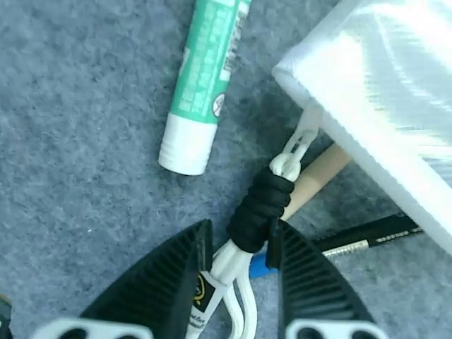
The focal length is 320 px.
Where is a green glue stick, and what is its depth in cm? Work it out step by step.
Location: (204, 85)
Edges: (178, 78), (225, 89)
Size in pixels = sqrt((225 - 178)**2 + (89 - 78)**2) = 48 px
True size ~ 1.8 cm
Distance from the camera = focal length * true size / size in pixels = 320 * 1.8 / 48 = 12.0 cm
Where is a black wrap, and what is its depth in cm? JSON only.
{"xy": [258, 205], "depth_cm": 12.4}
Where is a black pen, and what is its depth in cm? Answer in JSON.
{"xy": [368, 232], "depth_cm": 13.7}
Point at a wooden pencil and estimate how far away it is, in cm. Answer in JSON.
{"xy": [318, 176], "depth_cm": 13.5}
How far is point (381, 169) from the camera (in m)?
0.10
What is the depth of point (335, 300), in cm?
8.5
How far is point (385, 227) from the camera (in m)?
0.14
